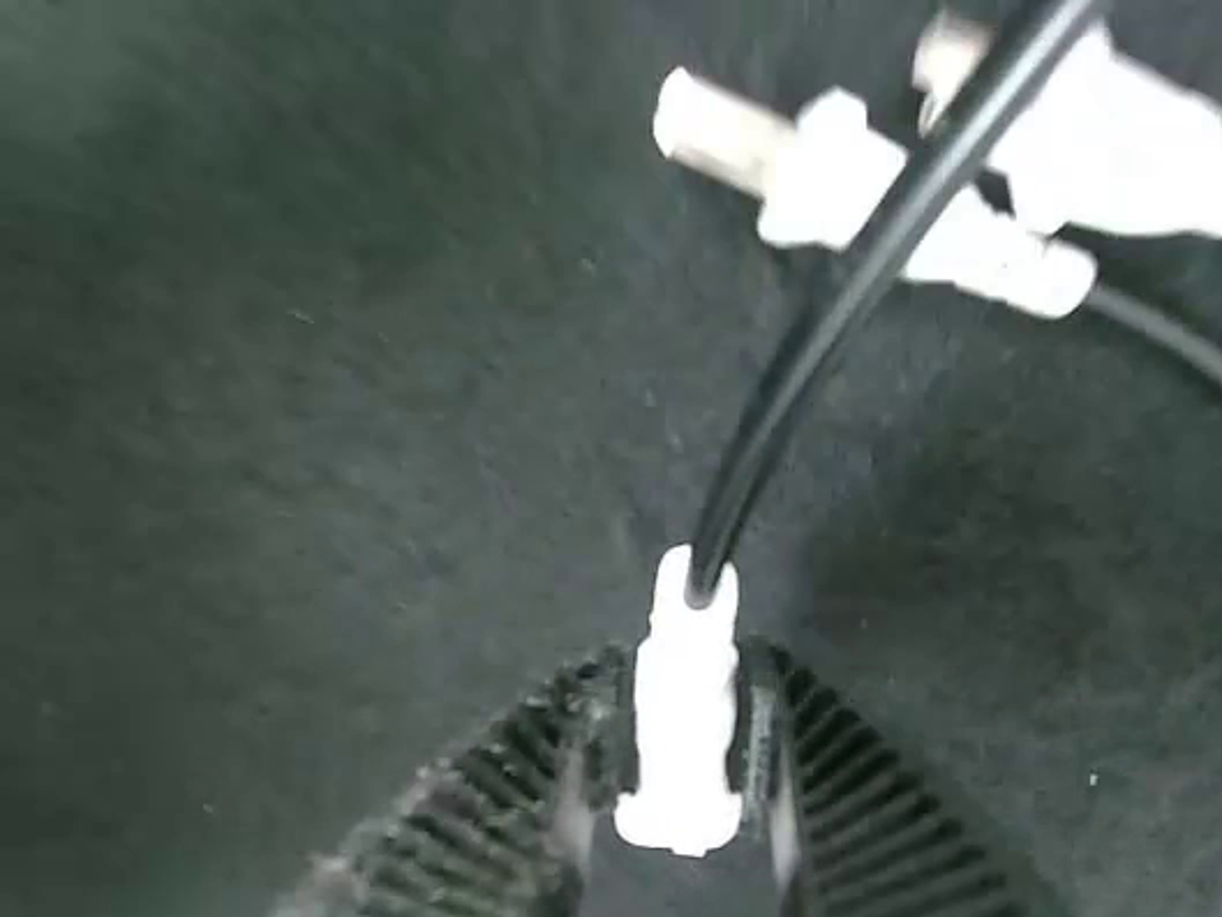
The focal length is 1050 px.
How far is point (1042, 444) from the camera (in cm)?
14.6
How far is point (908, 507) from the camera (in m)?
0.151
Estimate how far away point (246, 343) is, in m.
0.146
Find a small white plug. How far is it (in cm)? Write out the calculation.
Position in the image: (682, 724)
Edges: (671, 852), (707, 605)
Span in the image = sqrt((707 - 671)**2 + (852 - 605)**2) = 250 px
Physical span ~ 3.1 cm
Distance from the camera = focal length * physical span / span in the image = 1050 * 3.1 / 250 = 13.0 cm
